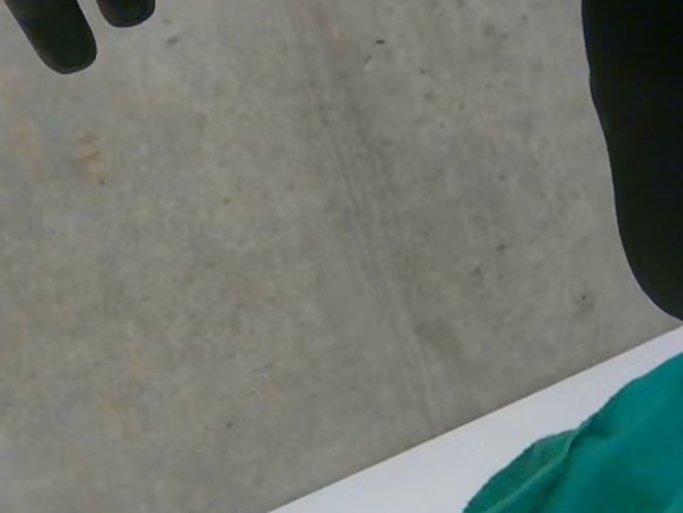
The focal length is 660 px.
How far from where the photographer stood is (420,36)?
2.344 ft

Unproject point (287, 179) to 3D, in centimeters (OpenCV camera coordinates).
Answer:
(-5.7, -8.1, 68.9)

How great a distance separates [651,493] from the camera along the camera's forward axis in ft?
1.40

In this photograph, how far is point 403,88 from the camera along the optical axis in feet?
2.34

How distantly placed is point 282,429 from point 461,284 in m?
0.25

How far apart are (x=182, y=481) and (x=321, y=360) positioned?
0.609 feet

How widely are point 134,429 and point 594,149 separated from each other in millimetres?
594

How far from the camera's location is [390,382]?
0.73 meters

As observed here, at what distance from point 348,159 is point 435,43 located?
0.16 metres

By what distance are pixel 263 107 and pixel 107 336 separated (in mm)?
281

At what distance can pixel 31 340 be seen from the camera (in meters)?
0.64

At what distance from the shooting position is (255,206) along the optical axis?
68.3 cm

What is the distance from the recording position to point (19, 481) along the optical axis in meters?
0.65

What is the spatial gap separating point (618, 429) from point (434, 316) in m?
0.28

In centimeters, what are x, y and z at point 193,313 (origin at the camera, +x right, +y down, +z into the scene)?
(-15.1, 5.7, 67.5)

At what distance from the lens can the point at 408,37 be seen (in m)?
0.71

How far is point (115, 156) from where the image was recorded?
0.65m

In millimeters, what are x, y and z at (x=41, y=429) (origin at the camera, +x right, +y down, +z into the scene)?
(-294, 169, 649)
